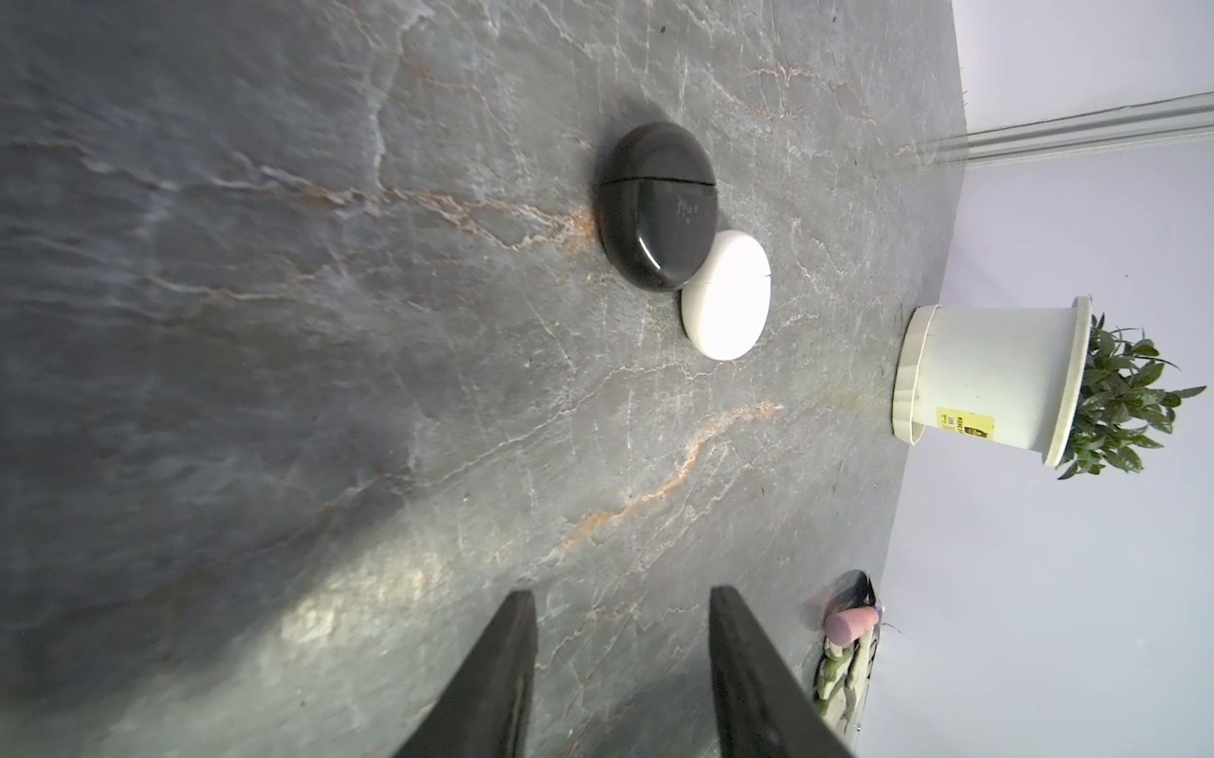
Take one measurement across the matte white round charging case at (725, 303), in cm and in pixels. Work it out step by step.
Actual size: about 4.8 cm
Opposite edges: (697, 348), (762, 247)
Size in pixels = sqrt((762 - 697)^2 + (348 - 247)^2) = 120 px
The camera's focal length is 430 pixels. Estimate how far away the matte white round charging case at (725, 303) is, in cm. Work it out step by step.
Distance from the camera = focal length * actual size / size in pixels = 430 * 4.8 / 120 = 17.2 cm
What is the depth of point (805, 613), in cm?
36.9
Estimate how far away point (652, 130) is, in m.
0.13
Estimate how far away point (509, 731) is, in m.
0.07
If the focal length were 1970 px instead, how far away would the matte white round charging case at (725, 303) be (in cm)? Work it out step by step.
Distance from the camera = focal length * actual size / size in pixels = 1970 * 4.8 / 120 = 78.8 cm
